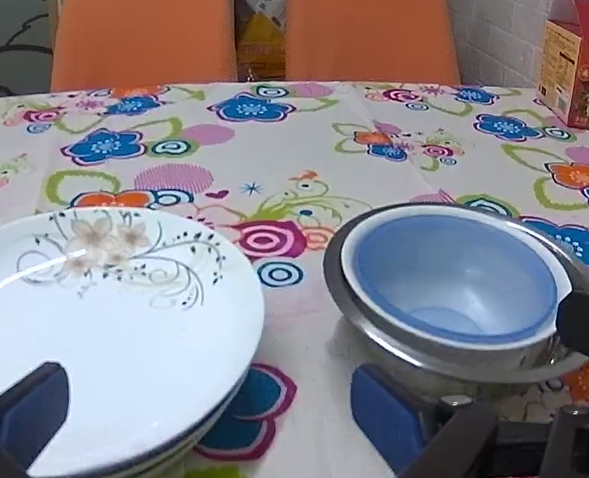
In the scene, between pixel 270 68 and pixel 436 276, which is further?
pixel 270 68

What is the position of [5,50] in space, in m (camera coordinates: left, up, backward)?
(0.843, 0.568, -1.412)

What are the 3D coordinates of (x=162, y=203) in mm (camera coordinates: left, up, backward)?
(95, 26, -391)

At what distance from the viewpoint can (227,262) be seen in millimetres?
263

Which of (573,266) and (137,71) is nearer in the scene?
(573,266)

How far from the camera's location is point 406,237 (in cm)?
29.3

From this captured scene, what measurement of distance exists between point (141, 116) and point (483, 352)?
443mm

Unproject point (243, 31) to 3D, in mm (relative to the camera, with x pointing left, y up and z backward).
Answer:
(118, 522, -1321)

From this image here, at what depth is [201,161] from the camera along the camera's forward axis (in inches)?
17.94

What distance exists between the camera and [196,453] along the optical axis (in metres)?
0.214

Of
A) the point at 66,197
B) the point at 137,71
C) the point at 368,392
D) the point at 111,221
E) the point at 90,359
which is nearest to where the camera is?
the point at 368,392

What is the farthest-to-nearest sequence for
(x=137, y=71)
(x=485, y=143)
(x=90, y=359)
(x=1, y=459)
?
(x=137, y=71) > (x=485, y=143) > (x=90, y=359) > (x=1, y=459)

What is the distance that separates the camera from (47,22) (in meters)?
1.398

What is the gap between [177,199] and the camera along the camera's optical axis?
0.398m

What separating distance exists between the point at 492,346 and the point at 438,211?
0.107 metres

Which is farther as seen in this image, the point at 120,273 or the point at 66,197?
the point at 66,197

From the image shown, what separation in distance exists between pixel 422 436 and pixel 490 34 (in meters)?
1.273

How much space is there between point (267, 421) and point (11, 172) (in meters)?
0.333

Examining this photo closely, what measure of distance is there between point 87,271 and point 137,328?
53mm

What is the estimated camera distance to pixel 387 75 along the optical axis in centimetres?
108.1

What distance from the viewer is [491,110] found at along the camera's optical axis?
2.038ft

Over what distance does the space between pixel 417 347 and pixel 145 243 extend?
0.512 feet

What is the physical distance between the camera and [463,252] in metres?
0.296
